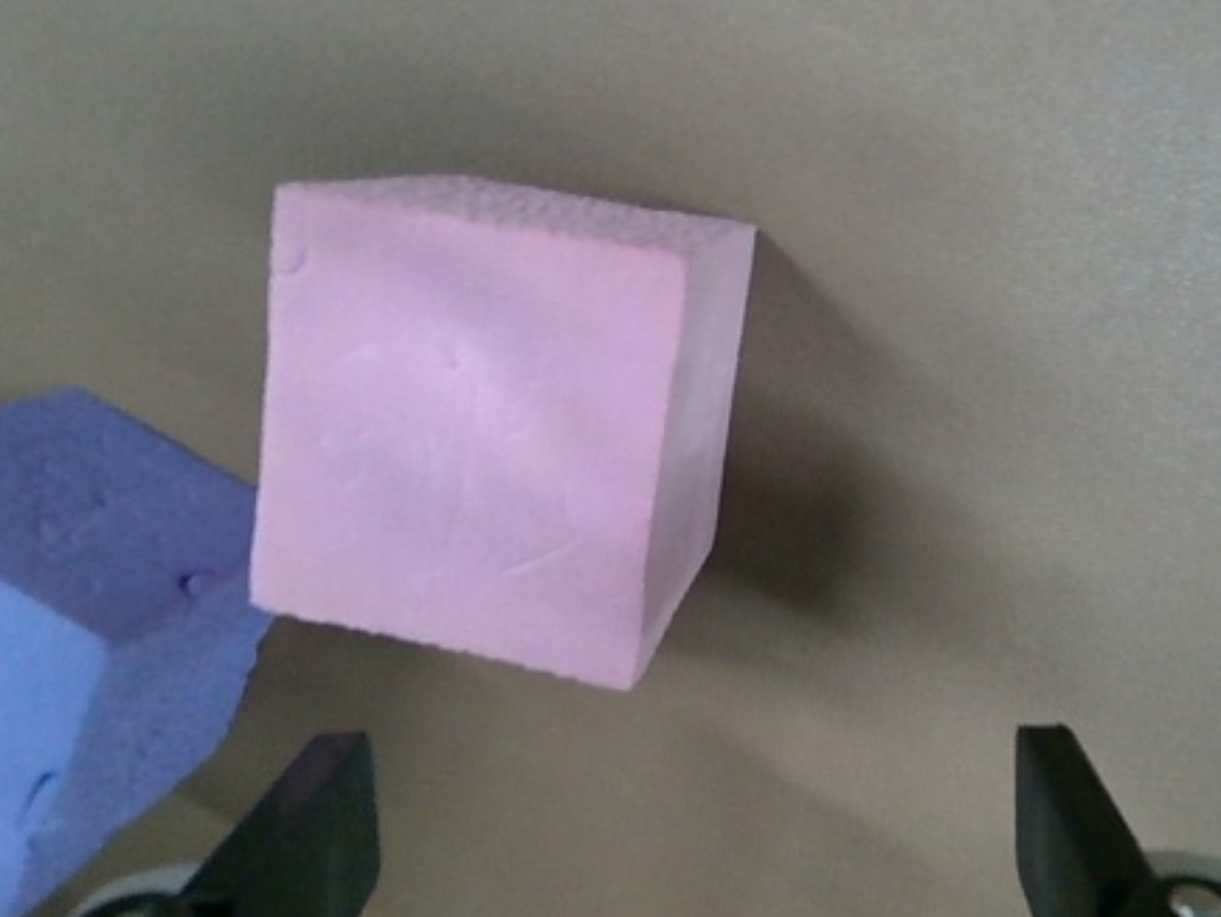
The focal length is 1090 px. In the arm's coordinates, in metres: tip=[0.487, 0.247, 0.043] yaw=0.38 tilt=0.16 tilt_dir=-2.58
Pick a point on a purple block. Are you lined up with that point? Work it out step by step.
Purple block: pixel (66, 628)
Where the gripper would land: (749, 616)
Offset right in the image: about -0.097 m
Offset up in the image: about 0.017 m
Image right, in the arm's axes = (cos(yaw), sin(yaw)) = (cos(0.38), sin(0.38)) = (0.929, 0.371)
Image up, in the arm's axes = (-sin(yaw), cos(yaw)) = (-0.371, 0.929)
Move = offset right * image right + offset up * image up = -0.097 * (0.929, 0.371) + 0.017 * (-0.371, 0.929) = (-0.096, -0.020) m
Target = tip + move = (0.487, 0.247) + (-0.096, -0.020) = (0.391, 0.227) m
Length of the move = sqrt((-0.096)^2 + (-0.020)^2) = 0.098 m
Lined up (within 0.02 m)? 0.098 >= 0.02, so no
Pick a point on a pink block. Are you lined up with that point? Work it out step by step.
Pink block: pixel (502, 361)
Where the gripper would land: (749, 616)
Offset right in the image: about -0.022 m
Offset up in the image: about 0.060 m
Image right, in the arm's axes = (cos(yaw), sin(yaw)) = (cos(0.38), sin(0.38)) = (0.929, 0.371)
Image up, in the arm's axes = (-sin(yaw), cos(yaw)) = (-0.371, 0.929)
Move = offset right * image right + offset up * image up = -0.022 * (0.929, 0.371) + 0.060 * (-0.371, 0.929) = (-0.043, 0.048) m
Target = tip + move = (0.487, 0.247) + (-0.043, 0.048) = (0.444, 0.295) m
Length of the move = sqrt((-0.043)^2 + 0.048^2) = 0.064 m
Lined up (within 0.02 m)? 0.064 >= 0.02, so no
